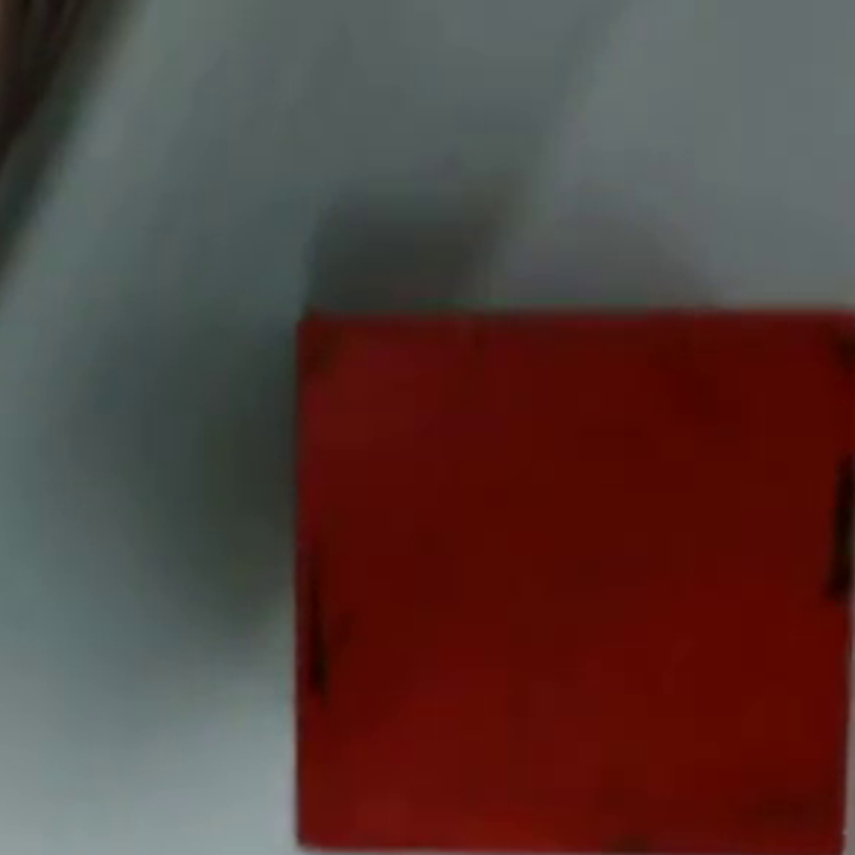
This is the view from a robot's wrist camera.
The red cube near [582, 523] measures 0.049 meters across.
